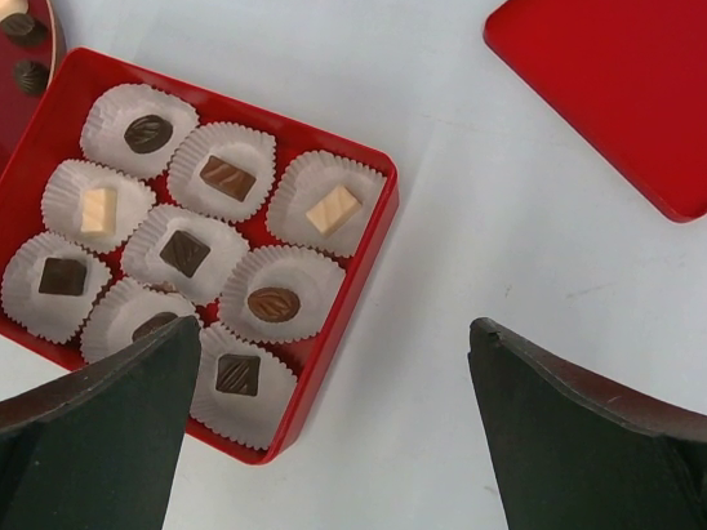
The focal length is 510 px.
the spot at pixel (32, 347) depth = 31.5 cm.
the spot at pixel (501, 311) z distance from camera = 33.8 cm.
3D distance between the spot at pixel (396, 348) and the spot at pixel (79, 66) = 29.9 cm.
the spot at pixel (79, 66) observed depth = 35.0 cm.
larger camera distance the spot at pixel (438, 312) or the spot at pixel (146, 508) = The spot at pixel (438, 312).
the spot at pixel (396, 348) distance to camera = 34.2 cm.
the spot at pixel (641, 97) distance from viewpoint = 35.2 cm.
